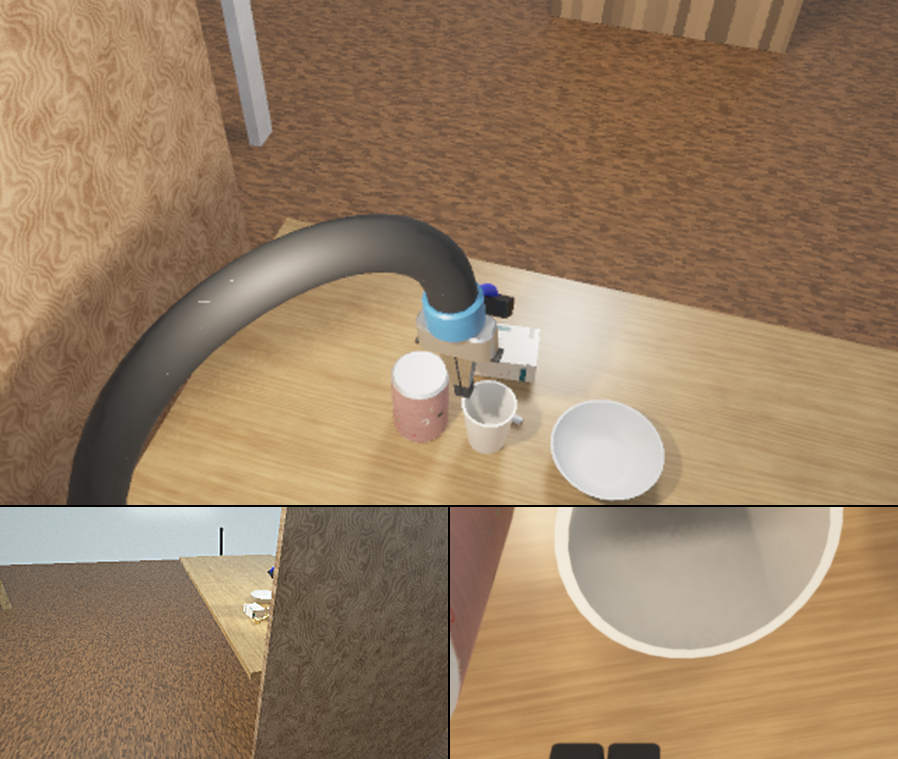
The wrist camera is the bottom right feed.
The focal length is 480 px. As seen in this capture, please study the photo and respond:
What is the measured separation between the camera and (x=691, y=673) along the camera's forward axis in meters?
0.25

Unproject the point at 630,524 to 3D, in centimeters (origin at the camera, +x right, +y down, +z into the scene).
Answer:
(-1.6, -3.9, 17.3)

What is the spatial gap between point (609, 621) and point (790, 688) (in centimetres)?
16.8

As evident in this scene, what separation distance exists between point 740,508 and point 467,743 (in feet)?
0.64

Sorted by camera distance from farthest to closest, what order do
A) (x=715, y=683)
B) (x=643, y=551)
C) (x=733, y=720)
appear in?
(x=733, y=720), (x=715, y=683), (x=643, y=551)

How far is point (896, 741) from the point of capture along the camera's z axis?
1.029 feet

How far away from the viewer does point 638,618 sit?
138mm

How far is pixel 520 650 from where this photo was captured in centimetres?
22.8

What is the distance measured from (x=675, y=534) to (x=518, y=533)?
66 millimetres

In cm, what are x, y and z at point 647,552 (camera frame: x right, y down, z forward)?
(-0.9, -2.8, 16.6)

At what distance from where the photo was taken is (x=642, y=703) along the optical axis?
261mm

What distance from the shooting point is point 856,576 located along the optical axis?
0.23 metres

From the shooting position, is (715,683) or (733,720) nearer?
(715,683)

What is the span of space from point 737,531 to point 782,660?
0.11 meters

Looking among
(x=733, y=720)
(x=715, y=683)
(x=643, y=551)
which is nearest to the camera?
(x=643, y=551)

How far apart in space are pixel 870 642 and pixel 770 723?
73 millimetres

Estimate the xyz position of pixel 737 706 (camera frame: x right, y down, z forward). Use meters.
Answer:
(0.035, 0.041, 0.273)

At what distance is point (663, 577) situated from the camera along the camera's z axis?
158 millimetres

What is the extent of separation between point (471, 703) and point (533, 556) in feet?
0.30

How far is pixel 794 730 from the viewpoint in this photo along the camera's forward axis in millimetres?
293

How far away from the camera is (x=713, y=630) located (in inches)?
5.53
